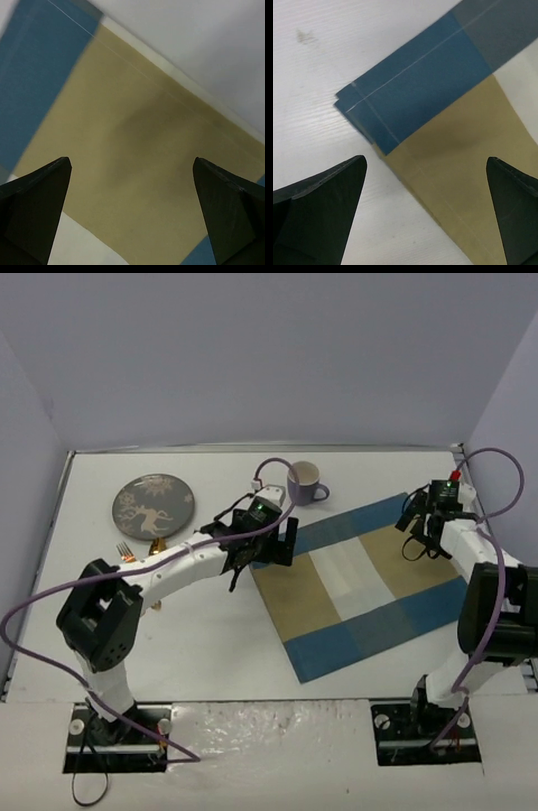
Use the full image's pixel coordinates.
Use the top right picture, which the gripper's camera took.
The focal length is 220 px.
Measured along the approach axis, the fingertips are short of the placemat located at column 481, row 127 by 3.0in.
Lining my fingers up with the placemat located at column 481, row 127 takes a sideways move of 2.2in right.
